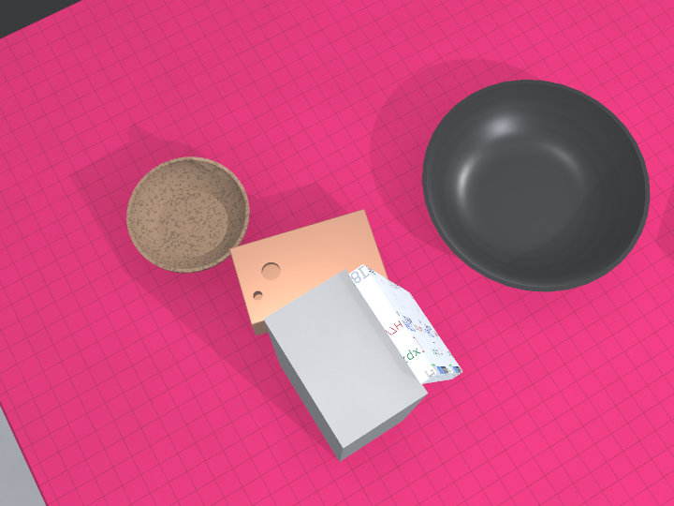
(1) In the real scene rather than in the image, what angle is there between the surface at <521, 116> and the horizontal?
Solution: 41°.
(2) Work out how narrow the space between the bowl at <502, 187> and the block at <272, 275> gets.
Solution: 3.8 cm.
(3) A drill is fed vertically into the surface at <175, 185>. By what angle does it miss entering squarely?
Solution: 41°.
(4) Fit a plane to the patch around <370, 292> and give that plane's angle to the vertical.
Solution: 73°.
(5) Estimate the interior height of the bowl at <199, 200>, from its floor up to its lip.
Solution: 2.0 cm.
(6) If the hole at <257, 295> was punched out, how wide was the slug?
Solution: 0.6 cm.
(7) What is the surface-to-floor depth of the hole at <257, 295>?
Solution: 0.9 cm.
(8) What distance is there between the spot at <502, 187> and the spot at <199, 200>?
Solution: 20.9 cm.
